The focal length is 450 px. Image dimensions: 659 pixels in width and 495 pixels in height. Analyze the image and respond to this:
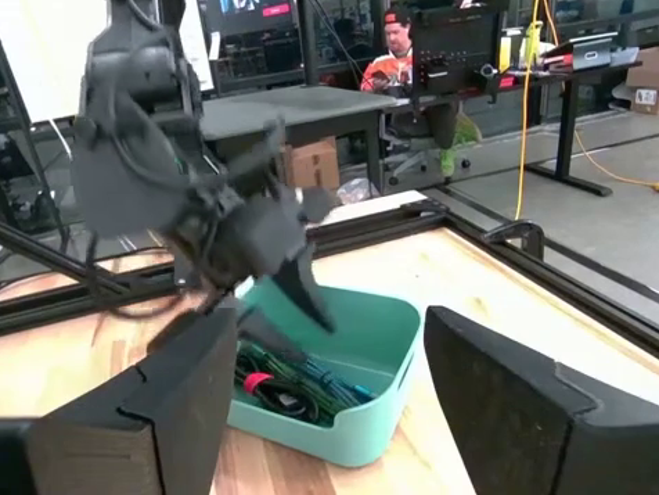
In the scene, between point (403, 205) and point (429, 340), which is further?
point (403, 205)

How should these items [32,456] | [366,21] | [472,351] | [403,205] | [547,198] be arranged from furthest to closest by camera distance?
1. [366,21]
2. [547,198]
3. [403,205]
4. [472,351]
5. [32,456]

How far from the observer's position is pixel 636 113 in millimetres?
4454

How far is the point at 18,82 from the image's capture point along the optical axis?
2.430 metres

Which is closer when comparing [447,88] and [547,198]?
[447,88]

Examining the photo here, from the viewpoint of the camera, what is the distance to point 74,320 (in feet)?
1.903

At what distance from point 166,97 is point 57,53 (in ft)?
9.171

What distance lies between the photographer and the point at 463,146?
3.510 meters

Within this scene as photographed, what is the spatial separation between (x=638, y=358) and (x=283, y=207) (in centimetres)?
36.5

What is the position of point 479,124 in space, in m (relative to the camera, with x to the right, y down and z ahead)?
(1.183, -0.980, 3.658)

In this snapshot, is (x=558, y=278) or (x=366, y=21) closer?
(x=558, y=278)

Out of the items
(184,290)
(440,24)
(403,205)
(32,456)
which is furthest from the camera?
(440,24)

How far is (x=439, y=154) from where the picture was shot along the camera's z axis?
339.5 cm

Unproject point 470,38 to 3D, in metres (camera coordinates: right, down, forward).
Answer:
(0.675, -1.013, 2.219)

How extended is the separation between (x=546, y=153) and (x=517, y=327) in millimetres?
3605

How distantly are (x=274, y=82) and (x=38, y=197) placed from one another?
6.463 ft

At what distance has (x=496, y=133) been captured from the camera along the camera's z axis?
374.0cm

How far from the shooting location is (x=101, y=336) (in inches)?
21.44

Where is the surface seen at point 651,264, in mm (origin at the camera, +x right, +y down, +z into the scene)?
(1453, 75, 2142)

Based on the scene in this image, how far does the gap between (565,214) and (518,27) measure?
3.604 feet

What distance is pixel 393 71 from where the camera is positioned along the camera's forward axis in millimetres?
2646

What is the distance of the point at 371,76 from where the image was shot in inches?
108.02

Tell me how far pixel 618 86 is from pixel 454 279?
500.4 cm
